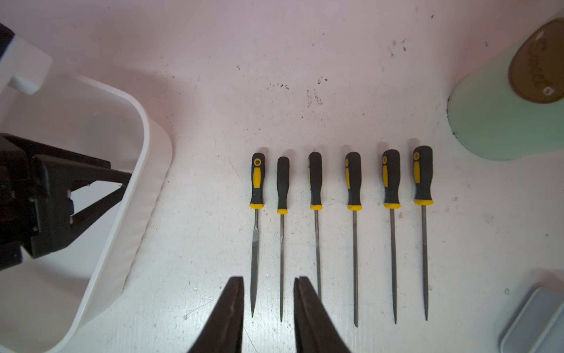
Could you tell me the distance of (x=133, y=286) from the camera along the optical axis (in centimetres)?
23.8

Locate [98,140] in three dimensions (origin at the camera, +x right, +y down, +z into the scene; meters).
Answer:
(-0.228, -0.044, 0.257)

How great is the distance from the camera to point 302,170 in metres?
0.244

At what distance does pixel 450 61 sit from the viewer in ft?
0.818

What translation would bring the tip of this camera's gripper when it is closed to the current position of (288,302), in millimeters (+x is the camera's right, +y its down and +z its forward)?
(17, 84, 131)

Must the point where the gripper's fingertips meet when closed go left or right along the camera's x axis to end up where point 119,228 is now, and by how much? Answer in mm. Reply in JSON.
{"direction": "left", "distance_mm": 149}

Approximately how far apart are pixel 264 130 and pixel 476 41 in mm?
290

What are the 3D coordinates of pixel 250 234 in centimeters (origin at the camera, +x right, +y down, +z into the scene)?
(-2.8, 6.5, 23.7)

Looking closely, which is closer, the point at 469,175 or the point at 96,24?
the point at 469,175

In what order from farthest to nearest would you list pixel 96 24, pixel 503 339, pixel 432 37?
pixel 96 24
pixel 432 37
pixel 503 339

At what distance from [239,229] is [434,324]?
0.776ft

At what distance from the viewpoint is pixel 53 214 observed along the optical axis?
0.489 feet

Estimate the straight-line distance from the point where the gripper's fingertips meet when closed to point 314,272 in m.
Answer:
0.151

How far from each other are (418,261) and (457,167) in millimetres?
114

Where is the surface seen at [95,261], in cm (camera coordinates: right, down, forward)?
(-21.9, 9.8, 24.3)

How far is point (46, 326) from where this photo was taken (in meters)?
0.204

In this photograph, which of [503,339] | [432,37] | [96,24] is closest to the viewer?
[503,339]

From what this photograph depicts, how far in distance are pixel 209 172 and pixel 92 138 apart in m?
0.162

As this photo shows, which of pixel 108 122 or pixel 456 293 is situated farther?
pixel 108 122

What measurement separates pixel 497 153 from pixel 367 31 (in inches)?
7.99

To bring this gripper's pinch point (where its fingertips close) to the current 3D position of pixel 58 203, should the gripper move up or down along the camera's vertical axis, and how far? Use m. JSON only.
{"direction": "up", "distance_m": 0.031}

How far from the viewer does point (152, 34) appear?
27.6 centimetres

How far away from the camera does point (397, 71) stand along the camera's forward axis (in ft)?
0.827

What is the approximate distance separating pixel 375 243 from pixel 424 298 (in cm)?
7.4

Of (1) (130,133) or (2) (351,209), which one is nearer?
(2) (351,209)

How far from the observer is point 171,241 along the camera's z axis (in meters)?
0.241

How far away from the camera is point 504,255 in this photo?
21.9cm
